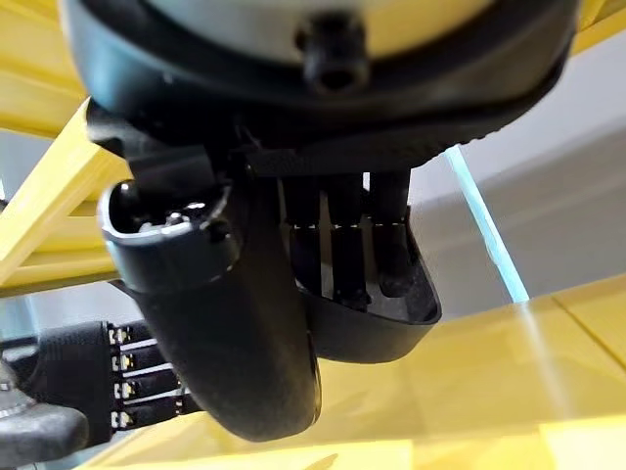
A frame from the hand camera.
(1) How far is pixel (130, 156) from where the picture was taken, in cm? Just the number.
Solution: 5.8
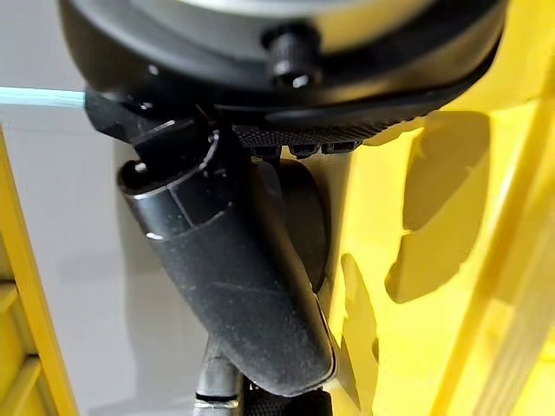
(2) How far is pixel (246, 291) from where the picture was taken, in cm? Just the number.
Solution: 6.5
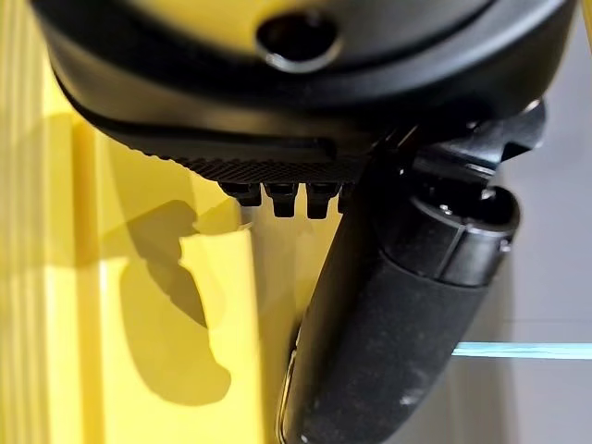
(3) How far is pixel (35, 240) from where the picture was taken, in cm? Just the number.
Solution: 11.1
